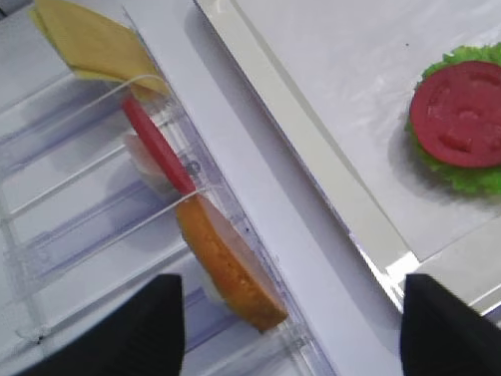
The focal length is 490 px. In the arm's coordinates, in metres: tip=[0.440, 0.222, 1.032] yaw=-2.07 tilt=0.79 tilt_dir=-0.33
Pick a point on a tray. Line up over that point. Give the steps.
Tray: pixel (333, 68)
Going straight down, the gripper lands at: (348, 367)
Offset right in the picture ~ 0.003 m
Offset up in the picture ~ 0.233 m
Picture right, in the arm's axes = (cos(yaw), sin(yaw)) = (cos(-2.07), sin(-2.07)) = (-0.479, -0.878)
Picture up, in the arm's axes = (-sin(yaw), cos(yaw)) = (0.878, -0.479)
Move = offset right * picture right + offset up * picture up = 0.003 * (-0.479, -0.878) + 0.233 * (0.878, -0.479) = (0.203, -0.114) m
New position = tip + move = (0.440, 0.222) + (0.203, -0.114) = (0.643, 0.108) m
Distance to move = sqrt(0.203**2 + (-0.114)**2) = 0.233 m
Lined up before moving (within 0.02 m)? 0.233 >= 0.02, so no
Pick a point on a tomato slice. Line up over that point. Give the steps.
Tomato slice: pixel (473, 113)
Going straight down, the gripper lands at: (348, 367)
Offset right in the picture ~ 0.098 m
Offset up in the picture ~ 0.161 m
Picture right, in the arm's axes = (cos(yaw), sin(yaw)) = (cos(-2.07), sin(-2.07)) = (-0.479, -0.878)
Picture up, in the arm's axes = (-sin(yaw), cos(yaw)) = (0.878, -0.479)
Move = offset right * picture right + offset up * picture up = 0.098 * (-0.479, -0.878) + 0.161 * (0.878, -0.479) = (0.094, -0.163) m
New position = tip + move = (0.440, 0.222) + (0.094, -0.163) = (0.534, 0.059) m
Distance to move = sqrt(0.094**2 + (-0.163)**2) = 0.188 m
Lined up before moving (within 0.02 m)? 0.188 >= 0.02, so no
